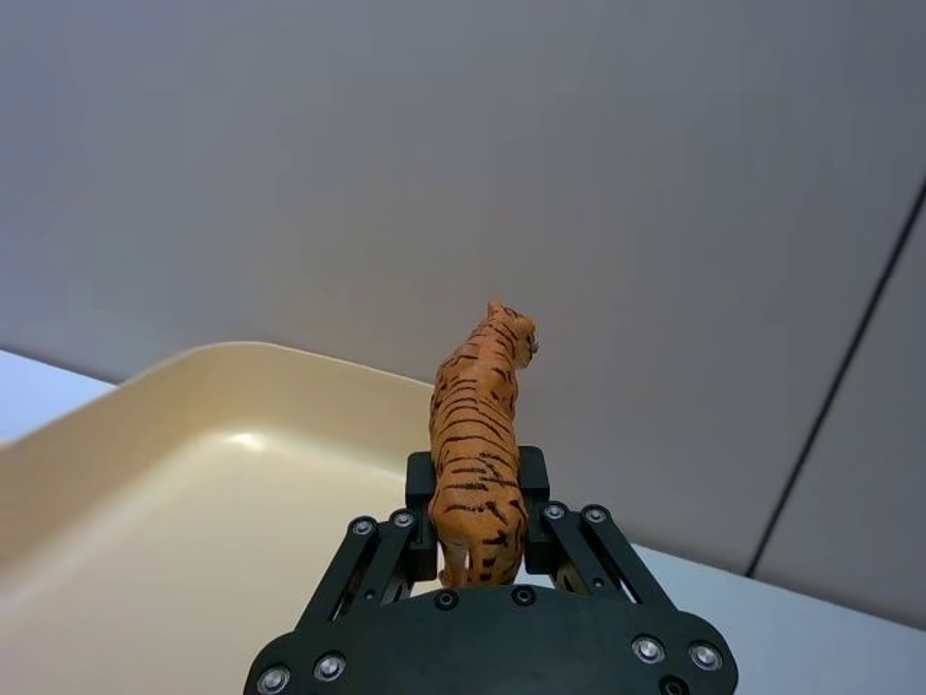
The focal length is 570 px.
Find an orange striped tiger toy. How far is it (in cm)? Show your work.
Location: (481, 420)
Edges: (430, 441), (517, 447)
Span in the image = √((517 − 430)² + (447 − 441)²) = 87 px
Real span ≈ 2.4 cm
Depth = focal length × real span / span in the image = 570 × 2.4 / 87 = 15.7 cm
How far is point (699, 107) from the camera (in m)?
0.306
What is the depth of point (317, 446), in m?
0.440
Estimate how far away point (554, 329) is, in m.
0.377
